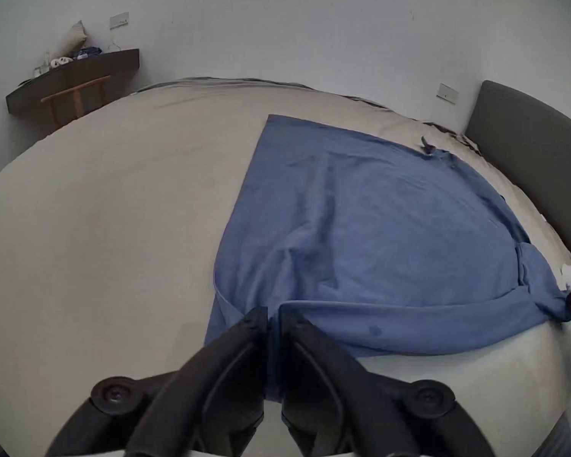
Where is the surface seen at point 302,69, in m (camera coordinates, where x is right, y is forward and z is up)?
(0.106, 0.998, 0.891)

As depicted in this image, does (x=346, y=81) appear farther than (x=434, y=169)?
Yes

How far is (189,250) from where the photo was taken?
186 millimetres

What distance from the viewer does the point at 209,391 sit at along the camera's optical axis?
0.05 m

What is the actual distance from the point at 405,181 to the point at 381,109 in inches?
37.12

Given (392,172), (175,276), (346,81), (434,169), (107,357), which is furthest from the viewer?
(346,81)

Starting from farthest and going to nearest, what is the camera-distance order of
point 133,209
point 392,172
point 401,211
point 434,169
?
point 434,169
point 392,172
point 401,211
point 133,209

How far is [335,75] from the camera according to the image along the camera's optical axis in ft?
3.31

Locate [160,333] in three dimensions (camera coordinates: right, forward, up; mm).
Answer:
(-89, 128, -78)

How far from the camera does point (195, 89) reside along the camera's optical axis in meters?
0.71

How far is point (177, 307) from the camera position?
0.478 ft

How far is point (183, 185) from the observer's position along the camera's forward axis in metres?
0.25

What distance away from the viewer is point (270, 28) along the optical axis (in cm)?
83.4

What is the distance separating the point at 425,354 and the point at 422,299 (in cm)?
5.7

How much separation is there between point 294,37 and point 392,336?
1329mm

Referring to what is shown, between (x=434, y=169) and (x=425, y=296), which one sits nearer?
(x=425, y=296)

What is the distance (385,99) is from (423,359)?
138.3 centimetres

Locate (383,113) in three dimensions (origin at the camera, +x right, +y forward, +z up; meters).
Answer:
(0.490, 0.900, 0.554)

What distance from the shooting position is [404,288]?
188 millimetres

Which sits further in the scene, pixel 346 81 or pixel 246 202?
pixel 346 81

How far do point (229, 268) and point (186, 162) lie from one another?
0.20m

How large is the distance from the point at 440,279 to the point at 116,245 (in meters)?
0.34

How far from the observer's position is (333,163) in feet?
1.14
